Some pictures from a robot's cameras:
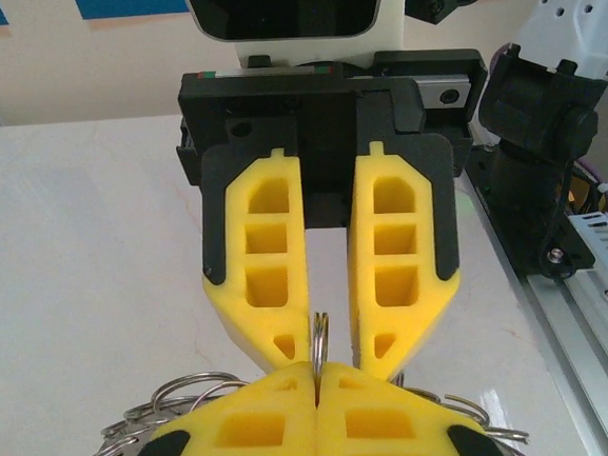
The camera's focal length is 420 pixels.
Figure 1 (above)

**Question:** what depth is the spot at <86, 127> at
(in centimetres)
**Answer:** 62.1

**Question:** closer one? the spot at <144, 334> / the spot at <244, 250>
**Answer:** spot at <244, 250>

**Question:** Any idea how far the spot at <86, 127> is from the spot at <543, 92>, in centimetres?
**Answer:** 59.5

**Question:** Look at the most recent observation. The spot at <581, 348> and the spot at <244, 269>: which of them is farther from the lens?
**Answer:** spot at <581, 348>

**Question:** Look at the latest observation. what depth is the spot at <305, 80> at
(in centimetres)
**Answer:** 12.2

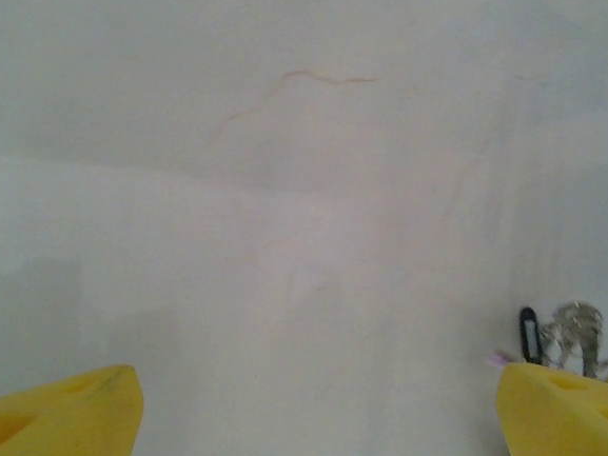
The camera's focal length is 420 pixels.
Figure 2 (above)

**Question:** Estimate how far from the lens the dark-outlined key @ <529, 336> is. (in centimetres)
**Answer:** 32.7

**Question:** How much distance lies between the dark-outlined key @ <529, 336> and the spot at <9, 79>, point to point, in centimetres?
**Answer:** 37.1

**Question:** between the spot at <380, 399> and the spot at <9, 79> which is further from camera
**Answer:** spot at <380, 399>

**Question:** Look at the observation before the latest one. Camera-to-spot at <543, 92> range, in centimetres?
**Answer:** 31.6

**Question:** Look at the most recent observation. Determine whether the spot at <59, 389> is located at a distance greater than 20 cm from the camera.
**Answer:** no

